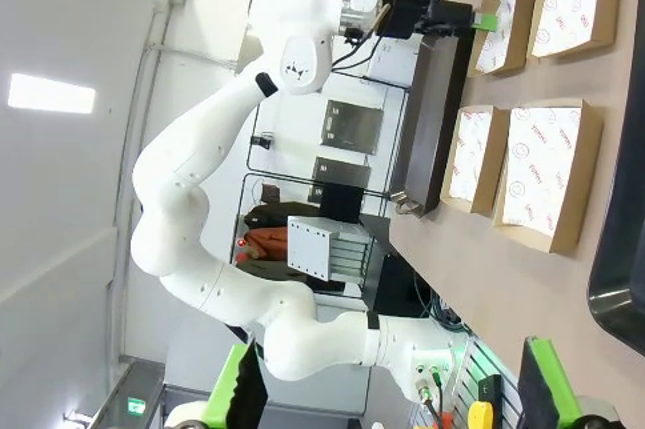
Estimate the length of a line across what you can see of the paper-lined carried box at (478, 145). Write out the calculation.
Real span ≈ 14.6 cm
Edges: (464, 210), (487, 106)
Span in the image = √((487 − 464)² + (210 − 106)²) = 107 px
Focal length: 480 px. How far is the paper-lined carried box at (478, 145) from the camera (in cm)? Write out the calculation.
Depth = focal length × real span / span in the image = 480 × 14.6 / 107 = 65.5 cm
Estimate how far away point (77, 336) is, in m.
3.248
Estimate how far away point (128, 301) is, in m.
4.387
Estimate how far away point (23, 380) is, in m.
2.349
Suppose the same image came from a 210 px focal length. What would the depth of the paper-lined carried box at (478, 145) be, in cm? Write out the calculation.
Depth = focal length × real span / span in the image = 210 × 14.6 / 107 = 28.7 cm
